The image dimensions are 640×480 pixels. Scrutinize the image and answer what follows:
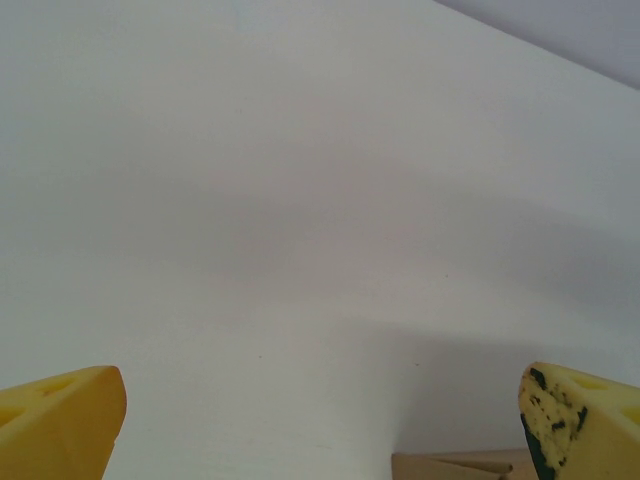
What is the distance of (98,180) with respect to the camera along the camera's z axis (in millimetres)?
258

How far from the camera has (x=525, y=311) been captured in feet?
1.048

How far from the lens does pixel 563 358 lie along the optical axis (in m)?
0.314

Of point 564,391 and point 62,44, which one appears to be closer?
point 564,391

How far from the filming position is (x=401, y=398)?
0.265 m

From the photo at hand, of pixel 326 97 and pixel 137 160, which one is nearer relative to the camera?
pixel 137 160

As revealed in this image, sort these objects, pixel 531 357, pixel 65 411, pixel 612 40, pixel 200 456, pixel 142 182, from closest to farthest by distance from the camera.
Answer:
pixel 65 411
pixel 200 456
pixel 142 182
pixel 531 357
pixel 612 40

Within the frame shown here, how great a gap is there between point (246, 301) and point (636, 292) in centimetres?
36.0

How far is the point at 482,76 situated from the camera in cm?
40.8

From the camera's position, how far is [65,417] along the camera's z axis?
0.074m

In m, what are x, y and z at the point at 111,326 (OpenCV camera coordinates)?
(-0.122, 0.051, 0.231)

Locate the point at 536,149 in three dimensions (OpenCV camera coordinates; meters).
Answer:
(0.222, -0.091, 0.392)

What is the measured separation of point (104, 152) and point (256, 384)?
0.186m

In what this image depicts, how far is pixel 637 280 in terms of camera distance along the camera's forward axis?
1.207 feet

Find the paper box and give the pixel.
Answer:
(455, 466)

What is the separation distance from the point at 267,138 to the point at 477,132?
207 millimetres

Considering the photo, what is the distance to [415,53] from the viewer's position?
0.390 meters

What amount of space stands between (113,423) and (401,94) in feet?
1.153
